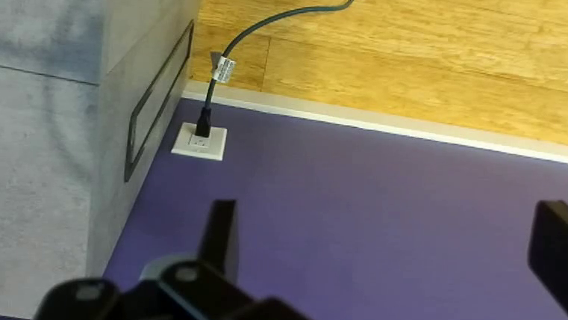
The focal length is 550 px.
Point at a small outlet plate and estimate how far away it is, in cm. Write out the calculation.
Location: (199, 147)
Endpoints: (177, 137), (224, 145)
Apparent size = √((224 − 177)² + (145 − 137)²) = 48 px
True size ≈ 7.7 cm
Distance from the camera = focal length × true size / apparent size = 550 × 7.7 / 48 = 88.2 cm
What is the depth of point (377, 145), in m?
1.06
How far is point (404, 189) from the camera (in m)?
0.90
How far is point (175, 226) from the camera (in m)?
0.66
